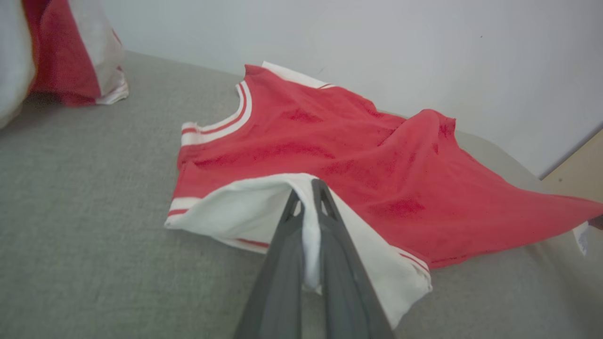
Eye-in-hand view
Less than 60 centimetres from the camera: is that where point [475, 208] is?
yes
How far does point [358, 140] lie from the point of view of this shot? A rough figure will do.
26 centimetres
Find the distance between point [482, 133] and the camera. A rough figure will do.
82 centimetres
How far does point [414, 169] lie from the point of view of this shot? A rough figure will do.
24 centimetres
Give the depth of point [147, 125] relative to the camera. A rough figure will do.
19 centimetres
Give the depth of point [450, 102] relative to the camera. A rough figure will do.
70 centimetres
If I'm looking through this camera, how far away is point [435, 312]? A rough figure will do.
16 centimetres
